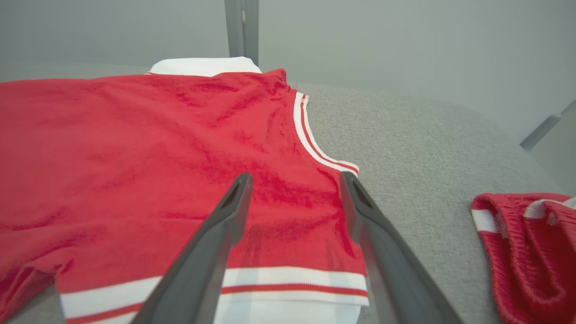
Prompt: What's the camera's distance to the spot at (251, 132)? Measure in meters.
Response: 0.211 m

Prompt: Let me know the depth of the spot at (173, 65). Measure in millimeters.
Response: 273 mm

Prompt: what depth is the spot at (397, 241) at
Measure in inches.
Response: 2.7 in

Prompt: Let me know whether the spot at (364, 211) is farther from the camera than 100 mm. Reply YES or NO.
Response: NO

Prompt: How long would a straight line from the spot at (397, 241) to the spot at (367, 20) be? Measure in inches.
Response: 23.0 in

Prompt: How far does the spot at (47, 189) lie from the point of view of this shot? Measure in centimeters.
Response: 14.5 cm

